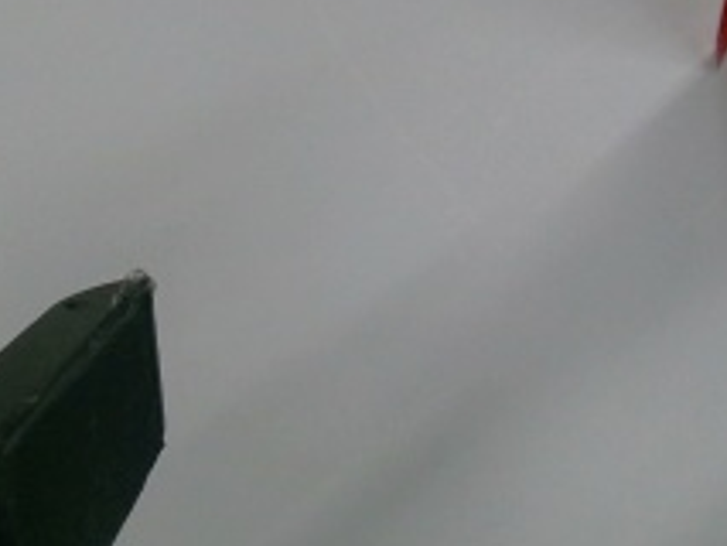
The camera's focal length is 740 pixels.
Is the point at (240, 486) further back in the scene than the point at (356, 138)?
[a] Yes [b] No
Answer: [b] No
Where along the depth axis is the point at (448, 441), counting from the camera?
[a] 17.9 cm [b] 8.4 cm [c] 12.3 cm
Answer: [a] 17.9 cm
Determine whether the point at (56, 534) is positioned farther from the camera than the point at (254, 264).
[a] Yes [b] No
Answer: [b] No
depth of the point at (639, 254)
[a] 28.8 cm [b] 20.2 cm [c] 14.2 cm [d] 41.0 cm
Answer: [b] 20.2 cm
